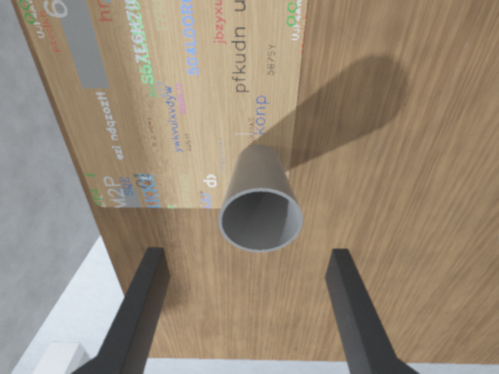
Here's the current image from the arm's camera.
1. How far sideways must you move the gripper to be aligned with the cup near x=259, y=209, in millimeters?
Right 12 millimeters.
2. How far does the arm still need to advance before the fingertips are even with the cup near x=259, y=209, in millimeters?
163 millimeters.
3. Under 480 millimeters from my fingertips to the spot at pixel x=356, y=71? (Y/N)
Y.
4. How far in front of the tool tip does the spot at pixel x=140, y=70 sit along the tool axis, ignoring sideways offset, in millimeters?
218 millimeters.
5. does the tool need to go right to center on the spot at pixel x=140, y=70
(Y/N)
N.
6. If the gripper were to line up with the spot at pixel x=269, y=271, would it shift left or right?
Right.
